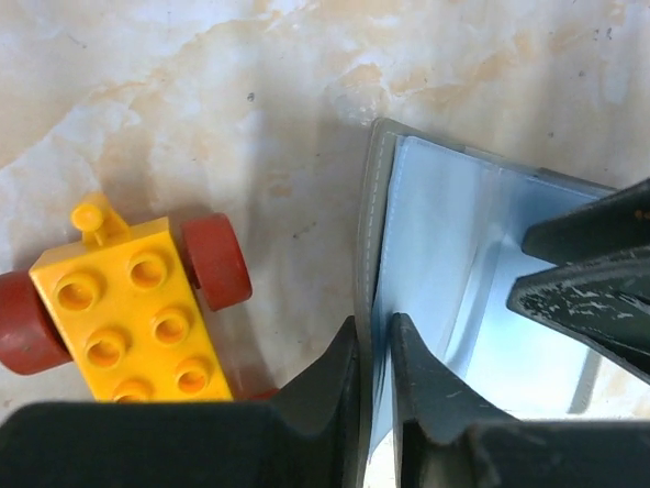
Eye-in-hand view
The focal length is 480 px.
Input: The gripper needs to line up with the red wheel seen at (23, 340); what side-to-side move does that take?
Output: Should be 3.3 inches left.
